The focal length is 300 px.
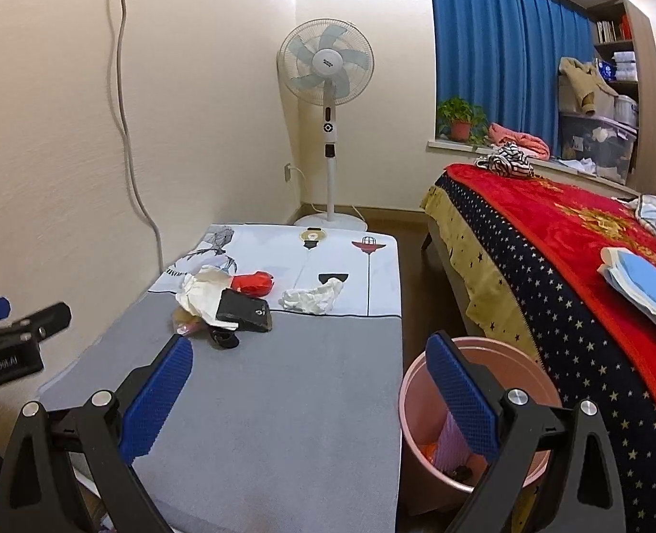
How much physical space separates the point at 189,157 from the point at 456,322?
1.005 meters

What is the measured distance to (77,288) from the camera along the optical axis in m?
0.330

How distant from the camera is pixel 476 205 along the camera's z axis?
72.3 cm

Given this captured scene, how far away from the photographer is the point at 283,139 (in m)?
1.302

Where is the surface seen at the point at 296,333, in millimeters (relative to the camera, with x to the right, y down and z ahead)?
(-46, 98, 423)

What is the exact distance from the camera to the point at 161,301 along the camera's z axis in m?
0.472

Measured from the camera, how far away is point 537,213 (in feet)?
1.770

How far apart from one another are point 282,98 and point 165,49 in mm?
876

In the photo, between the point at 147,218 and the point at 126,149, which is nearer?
the point at 126,149

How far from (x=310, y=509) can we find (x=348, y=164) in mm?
1632

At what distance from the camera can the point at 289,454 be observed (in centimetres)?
25.2

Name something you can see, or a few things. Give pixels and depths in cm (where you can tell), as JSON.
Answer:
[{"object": "red blanket", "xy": [572, 249]}, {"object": "cable", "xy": [126, 131]}, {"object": "pink bin", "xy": [418, 409], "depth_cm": 43.0}, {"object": "black pouch", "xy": [245, 310], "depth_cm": 43.1}, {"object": "white printed cloth", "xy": [308, 249], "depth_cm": 65.1}, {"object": "red wrapper", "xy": [253, 282], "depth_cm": 49.7}]

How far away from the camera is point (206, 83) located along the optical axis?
606 mm

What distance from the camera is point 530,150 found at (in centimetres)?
139.4

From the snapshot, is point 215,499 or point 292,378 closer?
point 215,499

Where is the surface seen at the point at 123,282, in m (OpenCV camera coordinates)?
(-0.368, 0.031, 0.439)

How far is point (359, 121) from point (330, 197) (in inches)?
18.36

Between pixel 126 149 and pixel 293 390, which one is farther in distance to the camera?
pixel 126 149
